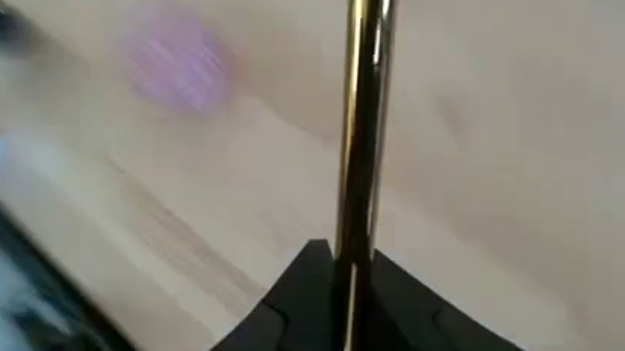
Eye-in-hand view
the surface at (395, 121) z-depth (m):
0.284
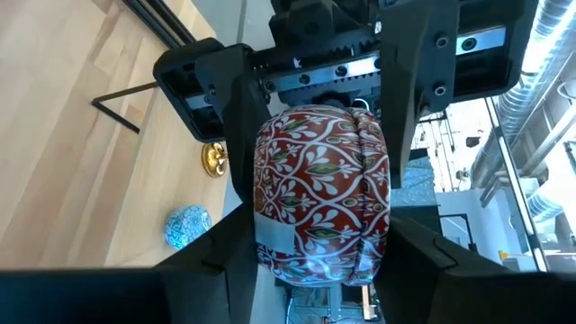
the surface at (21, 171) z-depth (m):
0.374
